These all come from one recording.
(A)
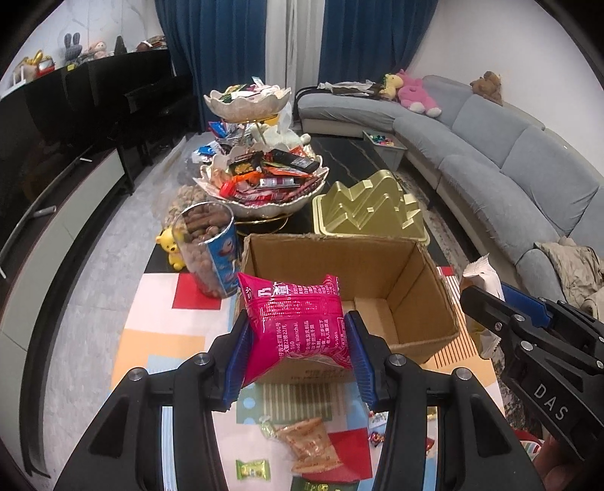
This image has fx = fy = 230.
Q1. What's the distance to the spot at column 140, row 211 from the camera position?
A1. 1.202 m

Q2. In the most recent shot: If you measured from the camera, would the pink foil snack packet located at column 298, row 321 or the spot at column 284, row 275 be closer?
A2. the pink foil snack packet located at column 298, row 321

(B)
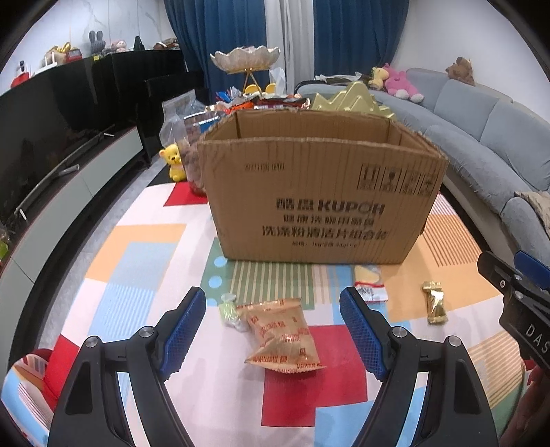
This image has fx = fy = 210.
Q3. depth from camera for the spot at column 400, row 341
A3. 0.064 m

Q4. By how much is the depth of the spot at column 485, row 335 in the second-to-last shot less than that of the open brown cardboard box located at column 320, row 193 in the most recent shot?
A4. 0.075 m

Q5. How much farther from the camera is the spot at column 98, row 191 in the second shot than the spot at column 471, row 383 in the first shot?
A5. 0.907 m

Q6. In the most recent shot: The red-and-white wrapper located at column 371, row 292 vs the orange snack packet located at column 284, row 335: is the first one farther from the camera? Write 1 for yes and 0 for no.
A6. 1

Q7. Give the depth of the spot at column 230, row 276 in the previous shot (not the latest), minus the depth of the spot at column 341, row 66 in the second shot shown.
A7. -1.466 m

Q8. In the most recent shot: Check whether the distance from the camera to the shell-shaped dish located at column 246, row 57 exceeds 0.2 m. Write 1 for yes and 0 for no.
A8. 1

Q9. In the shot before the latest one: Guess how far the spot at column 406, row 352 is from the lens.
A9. 0.201 m

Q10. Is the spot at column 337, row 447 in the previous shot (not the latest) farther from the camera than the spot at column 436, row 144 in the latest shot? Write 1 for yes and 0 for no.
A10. 0

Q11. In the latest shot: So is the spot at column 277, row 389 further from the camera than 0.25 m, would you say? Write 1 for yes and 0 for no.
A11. 0

